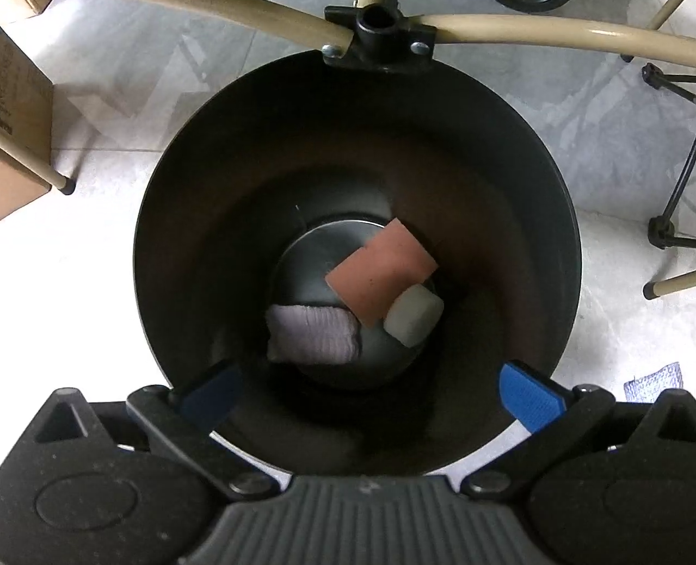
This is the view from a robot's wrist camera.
- the surface at (509, 239) camera distance: 240 millimeters.
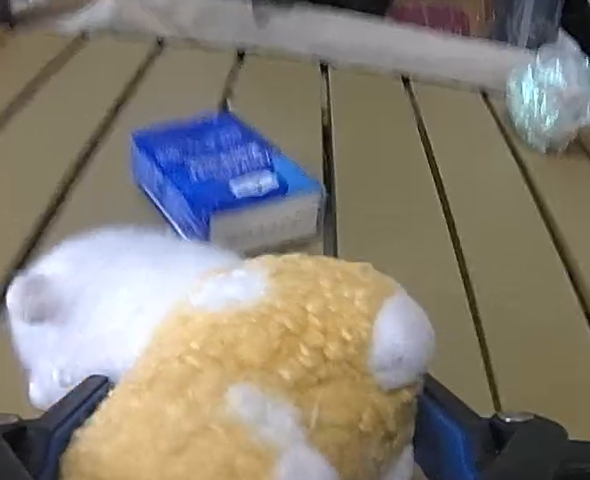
- the surface at (85, 142) camera distance: 330 millimeters.
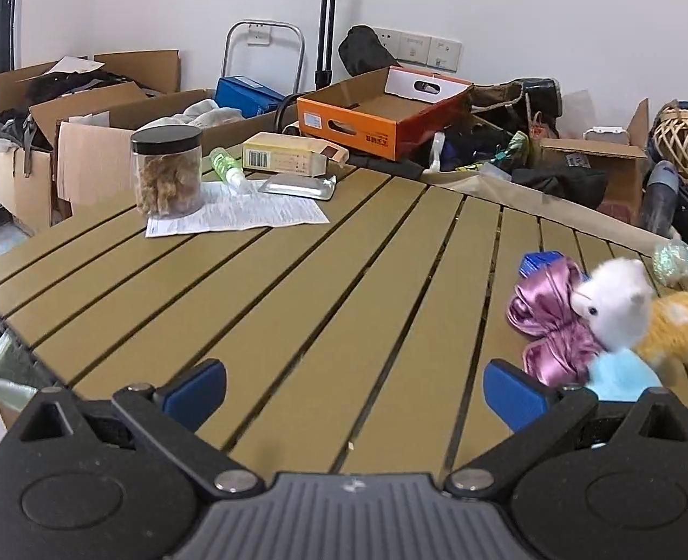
- the surface at (321, 439) camera distance: 228 millimeters.
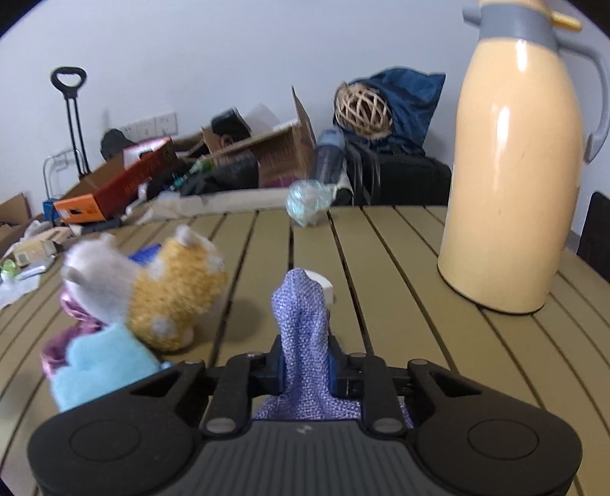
- the surface at (333, 328) camera distance: 229 millimeters.
